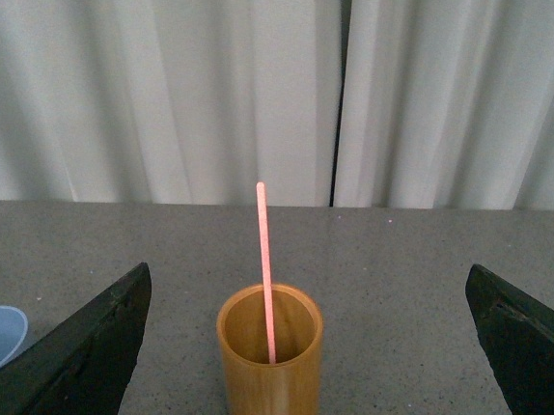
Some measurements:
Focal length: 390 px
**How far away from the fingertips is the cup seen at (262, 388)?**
approx. 19.9 centimetres

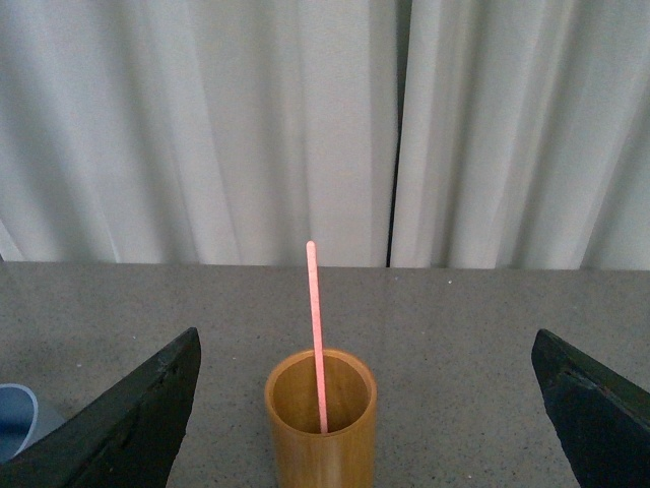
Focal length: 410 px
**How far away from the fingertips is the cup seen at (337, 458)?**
approx. 19.8 centimetres

